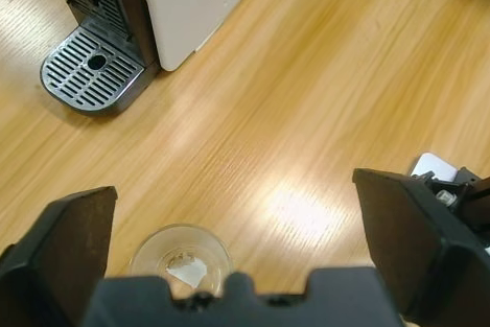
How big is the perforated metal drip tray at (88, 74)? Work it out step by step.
Real size ≈ 8.3 cm
Opposite edges: (52, 51), (121, 95)
Size in pixels = √((121 - 52)² + (95 - 51)²) = 82 px
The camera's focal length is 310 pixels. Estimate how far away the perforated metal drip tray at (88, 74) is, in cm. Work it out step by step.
Distance = focal length × real size / size in pixels = 310 × 8.3 / 82 = 31.4 cm
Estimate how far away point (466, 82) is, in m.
0.372
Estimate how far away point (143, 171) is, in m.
0.311
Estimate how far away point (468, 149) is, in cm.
35.0
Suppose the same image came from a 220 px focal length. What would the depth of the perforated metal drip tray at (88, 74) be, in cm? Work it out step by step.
Distance = focal length × real size / size in pixels = 220 × 8.3 / 82 = 22.3 cm
